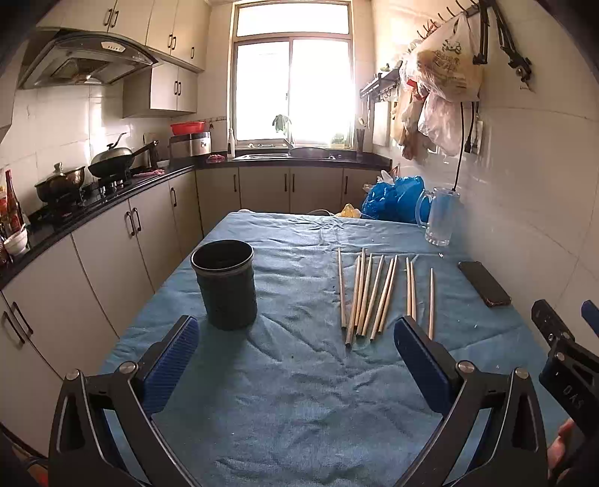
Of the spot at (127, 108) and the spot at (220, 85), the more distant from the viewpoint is the spot at (220, 85).
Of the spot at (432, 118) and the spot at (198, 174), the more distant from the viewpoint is the spot at (198, 174).
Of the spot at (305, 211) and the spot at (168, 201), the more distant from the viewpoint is the spot at (305, 211).
